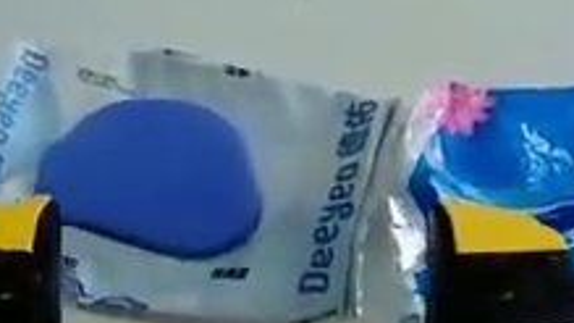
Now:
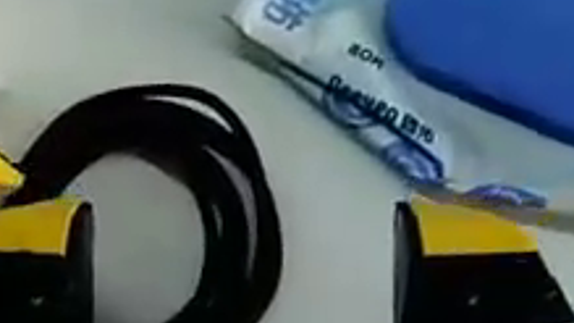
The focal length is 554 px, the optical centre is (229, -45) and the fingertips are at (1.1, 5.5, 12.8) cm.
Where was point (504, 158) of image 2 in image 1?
[129, 276]
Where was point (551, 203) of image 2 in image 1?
[152, 306]
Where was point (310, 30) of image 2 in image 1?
out of view
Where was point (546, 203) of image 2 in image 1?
[148, 307]
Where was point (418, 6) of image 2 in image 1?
[60, 168]
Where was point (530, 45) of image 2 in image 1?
[142, 186]
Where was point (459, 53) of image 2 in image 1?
[91, 199]
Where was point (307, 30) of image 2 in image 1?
out of view
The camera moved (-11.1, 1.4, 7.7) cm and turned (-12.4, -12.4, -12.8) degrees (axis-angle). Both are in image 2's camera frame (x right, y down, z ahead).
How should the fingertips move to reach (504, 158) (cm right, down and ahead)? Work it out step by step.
Same point in image 1: (129, 276)
Lens distortion: too large to triangulate
Estimated depth ≈ 15.9 cm
Right of the camera ≈ 9.1 cm
Down from the camera ≈ 6.7 cm
Offset = (right, down, depth) - fingertips = (9.1, 6.7, 15.9) - (1.1, 5.5, 12.8) = (8.0, 1.2, 3.1) cm
Between the fingers? no
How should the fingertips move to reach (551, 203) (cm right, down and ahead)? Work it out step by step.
Same point in image 1: (152, 306)
Lens distortion: too large to triangulate
Estimated depth ≈ 14.0 cm
Right of the camera ≈ 10.1 cm
Down from the camera ≈ 7.8 cm
Offset = (right, down, depth) - fingertips = (10.1, 7.8, 14.0) - (1.1, 5.5, 12.8) = (9.0, 2.3, 1.2) cm
Between the fingers? no
